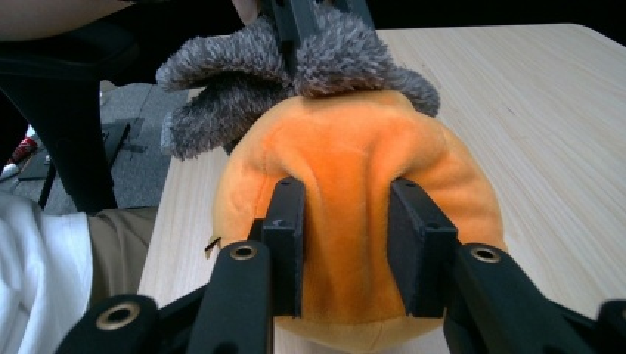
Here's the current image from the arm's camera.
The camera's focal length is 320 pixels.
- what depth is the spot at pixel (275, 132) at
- 10.0 centimeters
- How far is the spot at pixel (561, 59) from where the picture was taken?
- 42.8 centimeters
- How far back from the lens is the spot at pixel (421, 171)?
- 9.9 centimeters
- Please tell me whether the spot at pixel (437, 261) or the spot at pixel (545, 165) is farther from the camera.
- the spot at pixel (545, 165)
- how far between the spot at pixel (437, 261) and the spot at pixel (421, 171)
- 3.6 centimeters
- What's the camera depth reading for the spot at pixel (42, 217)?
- 32.3 centimeters
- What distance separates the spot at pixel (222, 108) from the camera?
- 14.3 centimeters
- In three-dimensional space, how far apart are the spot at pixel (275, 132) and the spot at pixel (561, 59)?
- 49.8 centimeters
